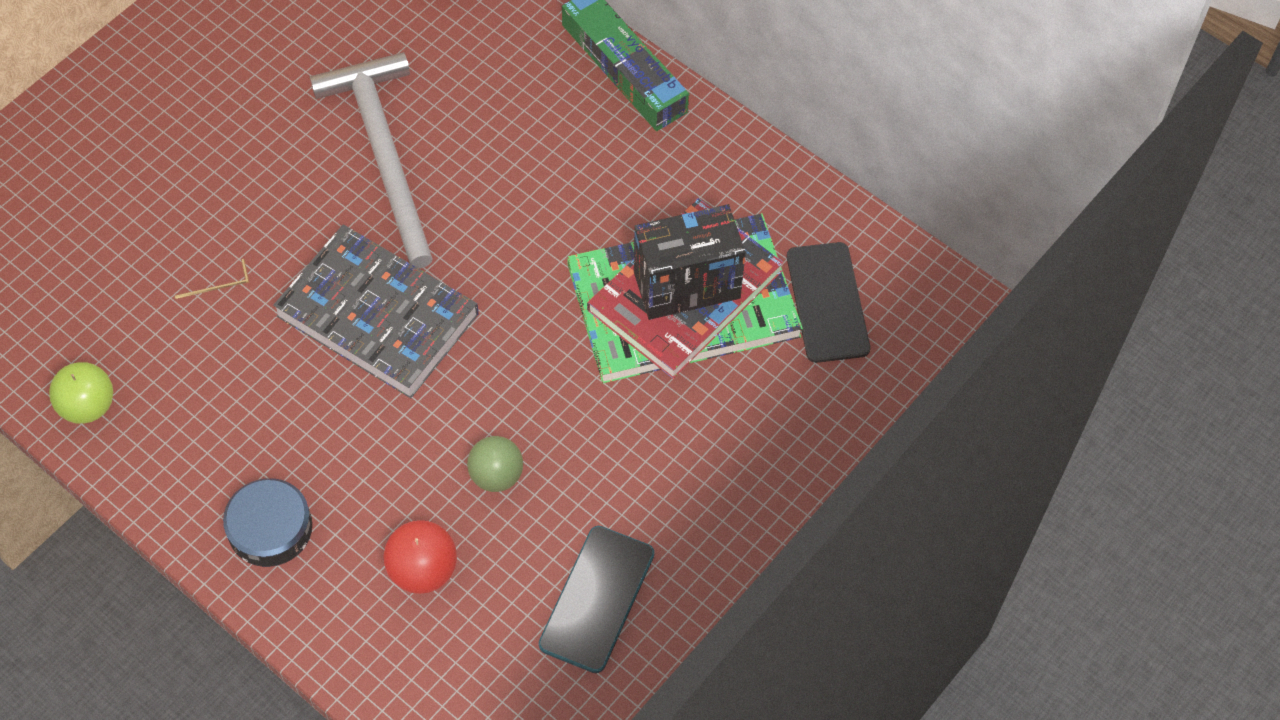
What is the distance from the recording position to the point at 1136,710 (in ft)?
9.270

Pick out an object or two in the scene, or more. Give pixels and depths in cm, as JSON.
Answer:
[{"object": "box", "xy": [688, 261], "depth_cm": 202.1}, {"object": "book", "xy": [376, 310], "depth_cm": 211.5}]

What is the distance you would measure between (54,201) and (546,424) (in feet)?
2.005

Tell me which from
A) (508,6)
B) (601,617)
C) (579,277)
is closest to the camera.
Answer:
(601,617)

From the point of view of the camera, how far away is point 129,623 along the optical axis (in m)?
2.870

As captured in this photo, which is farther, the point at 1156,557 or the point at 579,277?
the point at 1156,557

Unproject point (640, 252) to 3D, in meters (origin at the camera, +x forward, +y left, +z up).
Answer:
(2.044, -0.001, 0.110)

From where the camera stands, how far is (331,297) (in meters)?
2.122

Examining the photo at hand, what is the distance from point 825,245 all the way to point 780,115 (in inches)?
18.94

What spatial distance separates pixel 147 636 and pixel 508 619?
1.062 meters

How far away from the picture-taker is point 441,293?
6.974ft

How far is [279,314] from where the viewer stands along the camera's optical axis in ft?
6.995

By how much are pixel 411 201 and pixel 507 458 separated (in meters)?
0.347

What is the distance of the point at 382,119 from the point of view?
2234 mm

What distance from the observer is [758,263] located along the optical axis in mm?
2132

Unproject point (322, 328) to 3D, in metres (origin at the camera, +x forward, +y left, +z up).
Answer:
(2.104, 0.334, 0.033)

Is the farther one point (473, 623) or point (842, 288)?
point (842, 288)

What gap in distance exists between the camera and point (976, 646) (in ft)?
9.283
